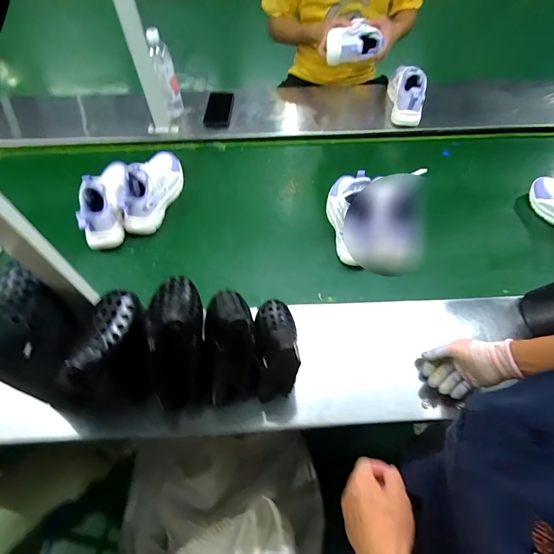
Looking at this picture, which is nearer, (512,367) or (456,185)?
(512,367)

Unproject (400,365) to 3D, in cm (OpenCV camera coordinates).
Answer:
(26.8, 19.2, 72.4)

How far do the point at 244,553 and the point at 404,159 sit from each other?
4.142 ft

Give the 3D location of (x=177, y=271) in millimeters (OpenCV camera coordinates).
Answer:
(-227, -13, 762)

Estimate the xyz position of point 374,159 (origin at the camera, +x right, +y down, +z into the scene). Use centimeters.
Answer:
(33.8, -40.9, 116.2)

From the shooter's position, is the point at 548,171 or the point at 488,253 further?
the point at 548,171

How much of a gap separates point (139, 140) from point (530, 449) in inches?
42.95

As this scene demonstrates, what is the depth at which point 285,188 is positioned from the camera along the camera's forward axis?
959mm

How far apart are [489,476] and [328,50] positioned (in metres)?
1.051

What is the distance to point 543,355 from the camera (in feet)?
1.554

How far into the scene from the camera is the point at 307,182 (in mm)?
991

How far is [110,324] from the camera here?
1.539 feet

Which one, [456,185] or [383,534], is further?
[456,185]

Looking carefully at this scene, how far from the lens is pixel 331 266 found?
2.601ft

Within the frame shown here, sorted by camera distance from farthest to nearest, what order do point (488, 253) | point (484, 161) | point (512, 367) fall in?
point (484, 161) > point (488, 253) > point (512, 367)

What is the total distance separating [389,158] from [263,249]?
0.635 m

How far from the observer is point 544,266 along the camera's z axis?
78.5cm

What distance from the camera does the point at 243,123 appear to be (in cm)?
114.4

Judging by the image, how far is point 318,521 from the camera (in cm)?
98.7

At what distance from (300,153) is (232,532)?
1.050m

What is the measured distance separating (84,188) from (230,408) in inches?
22.88

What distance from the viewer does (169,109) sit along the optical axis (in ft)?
3.288

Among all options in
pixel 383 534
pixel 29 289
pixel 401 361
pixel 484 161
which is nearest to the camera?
pixel 383 534
